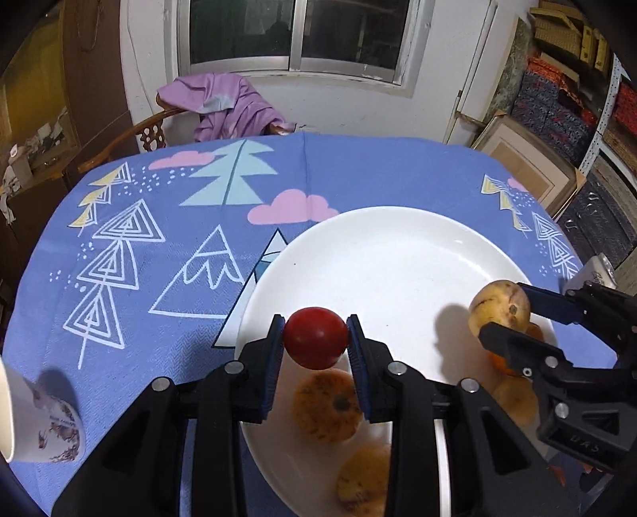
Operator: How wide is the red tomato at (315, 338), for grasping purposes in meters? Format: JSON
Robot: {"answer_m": 0.029}
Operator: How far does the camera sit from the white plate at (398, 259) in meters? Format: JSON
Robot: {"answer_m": 0.195}
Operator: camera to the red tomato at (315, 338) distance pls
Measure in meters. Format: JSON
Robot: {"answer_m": 0.102}
